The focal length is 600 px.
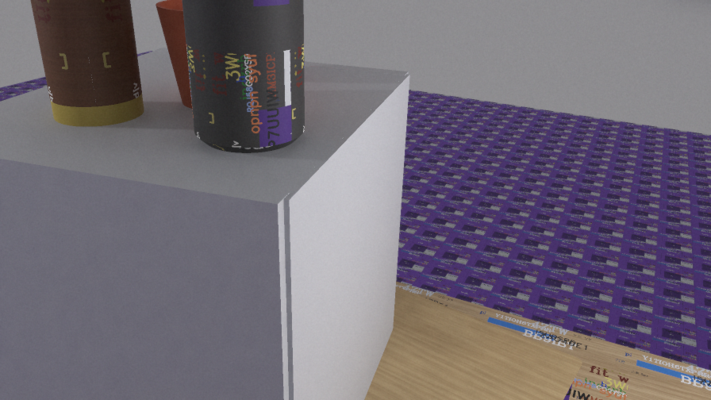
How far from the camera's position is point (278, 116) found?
397 millimetres

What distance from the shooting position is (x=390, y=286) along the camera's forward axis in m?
0.697

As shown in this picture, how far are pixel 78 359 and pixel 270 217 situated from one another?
0.216 m

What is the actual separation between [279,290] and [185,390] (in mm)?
126

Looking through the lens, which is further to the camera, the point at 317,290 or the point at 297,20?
the point at 317,290

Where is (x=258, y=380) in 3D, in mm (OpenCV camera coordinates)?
(-64, 119, 397)

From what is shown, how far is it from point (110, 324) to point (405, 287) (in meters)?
0.491

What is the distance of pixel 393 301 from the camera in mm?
728

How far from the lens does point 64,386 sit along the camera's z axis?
1.516 feet

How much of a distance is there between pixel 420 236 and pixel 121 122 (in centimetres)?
254.4

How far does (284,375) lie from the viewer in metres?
0.391

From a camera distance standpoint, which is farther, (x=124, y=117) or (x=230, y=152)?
(x=124, y=117)

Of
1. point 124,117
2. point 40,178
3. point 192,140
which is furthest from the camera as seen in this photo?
point 124,117

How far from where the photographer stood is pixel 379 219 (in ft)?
1.912

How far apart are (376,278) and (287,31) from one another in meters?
0.304

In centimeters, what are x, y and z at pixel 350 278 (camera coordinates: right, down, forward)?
(-0.4, 6.6, 50.6)

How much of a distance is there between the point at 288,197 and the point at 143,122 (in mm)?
176

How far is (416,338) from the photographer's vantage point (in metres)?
0.741

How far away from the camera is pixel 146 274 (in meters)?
0.387

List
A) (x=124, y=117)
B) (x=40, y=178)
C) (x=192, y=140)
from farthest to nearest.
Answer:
(x=124, y=117) → (x=192, y=140) → (x=40, y=178)

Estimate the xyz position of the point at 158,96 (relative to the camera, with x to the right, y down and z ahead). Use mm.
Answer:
(-171, -90, 521)

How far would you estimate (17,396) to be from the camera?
1.596 ft

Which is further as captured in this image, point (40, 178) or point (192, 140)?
point (192, 140)
